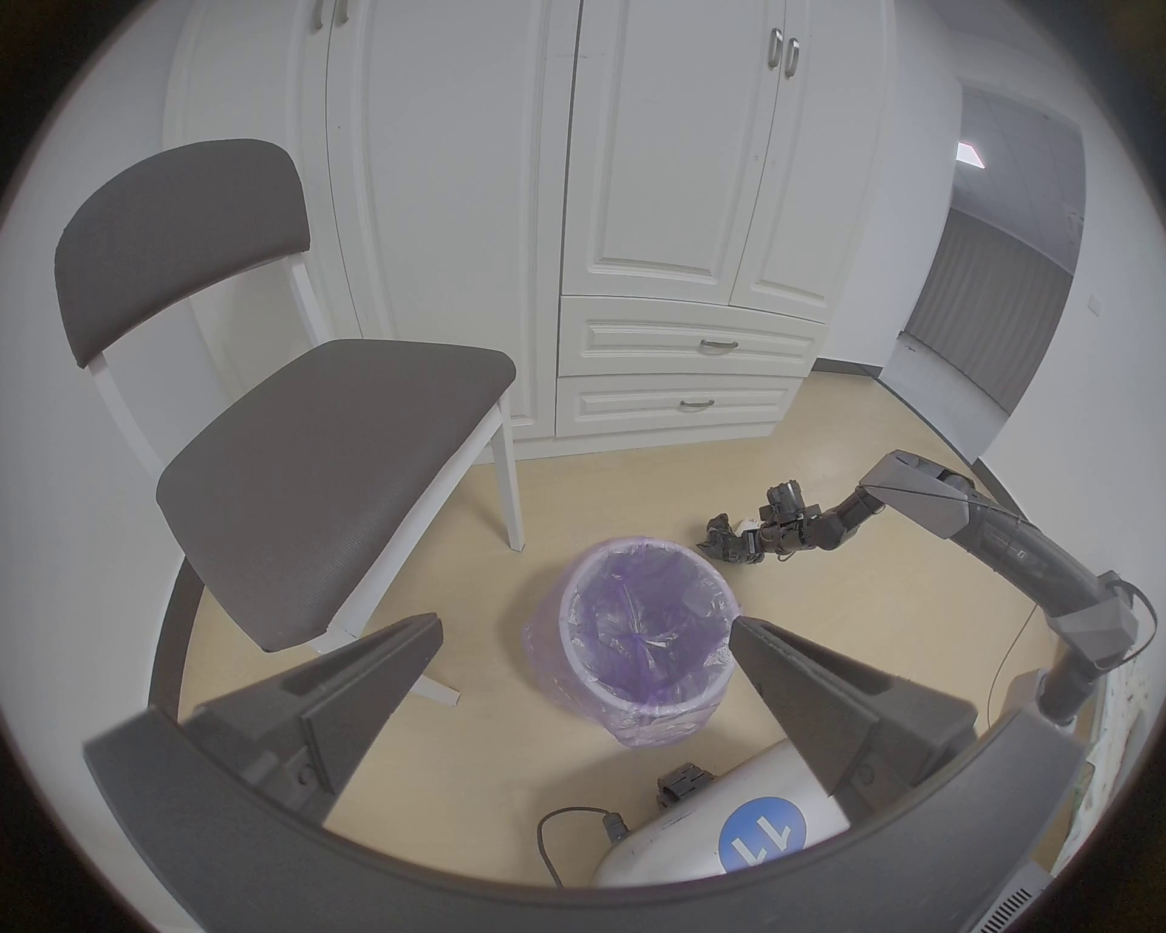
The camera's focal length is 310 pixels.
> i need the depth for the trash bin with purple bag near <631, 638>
42.4 cm
